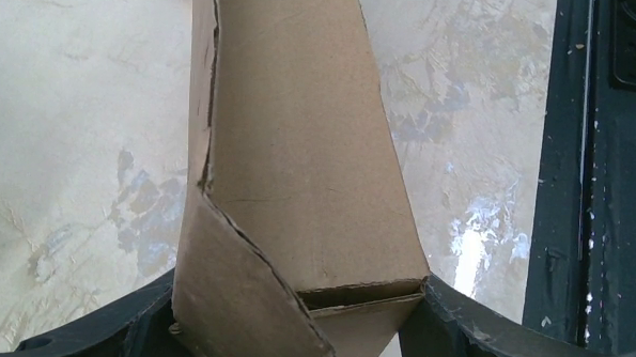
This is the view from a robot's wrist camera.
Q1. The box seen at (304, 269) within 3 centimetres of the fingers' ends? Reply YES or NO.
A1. NO.

